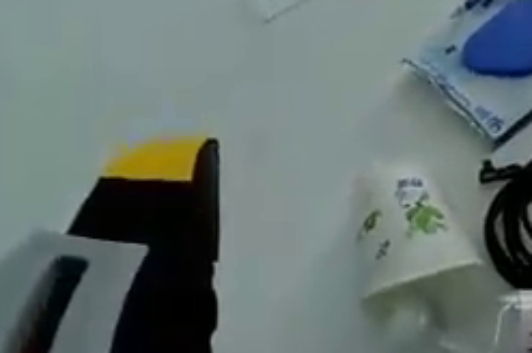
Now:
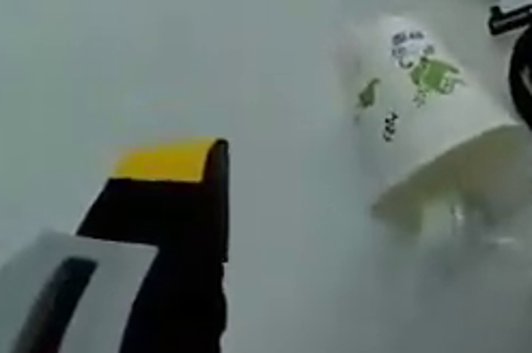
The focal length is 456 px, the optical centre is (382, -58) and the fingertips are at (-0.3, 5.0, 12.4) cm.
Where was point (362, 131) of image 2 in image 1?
[361, 248]
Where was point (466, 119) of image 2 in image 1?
[442, 255]
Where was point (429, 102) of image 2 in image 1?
[416, 237]
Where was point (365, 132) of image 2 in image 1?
[363, 249]
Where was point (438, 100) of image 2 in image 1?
[423, 237]
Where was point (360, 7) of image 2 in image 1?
[376, 144]
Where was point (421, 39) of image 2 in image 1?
[419, 187]
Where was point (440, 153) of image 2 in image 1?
[419, 276]
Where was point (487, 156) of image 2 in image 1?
[453, 283]
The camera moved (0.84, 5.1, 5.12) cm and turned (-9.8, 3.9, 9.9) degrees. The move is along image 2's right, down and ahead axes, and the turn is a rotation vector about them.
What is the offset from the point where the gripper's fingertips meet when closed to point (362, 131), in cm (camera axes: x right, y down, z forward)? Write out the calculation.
Same point in image 1: (361, 248)
Lens distortion: too large to triangulate
Depth ≈ 18.8 cm
Right of the camera ≈ -0.9 cm
Down from the camera ≈ 8.3 cm
Offset = (right, down, depth) − fingertips = (-0.9, 8.3, 18.8) − (-0.3, 5.0, 12.4) = (-0.6, 3.3, 6.4) cm
If I closed now, would that point be between the fingertips? no
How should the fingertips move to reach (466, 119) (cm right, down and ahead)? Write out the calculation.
Same point in image 1: (442, 255)
Lens distortion: too large to triangulate
Depth ≈ 16.6 cm
Right of the camera ≈ 3.3 cm
Down from the camera ≈ 6.9 cm
Offset = (right, down, depth) − fingertips = (3.3, 6.9, 16.6) − (-0.3, 5.0, 12.4) = (3.6, 1.9, 4.2) cm
If I closed now, would that point be between the fingertips? no
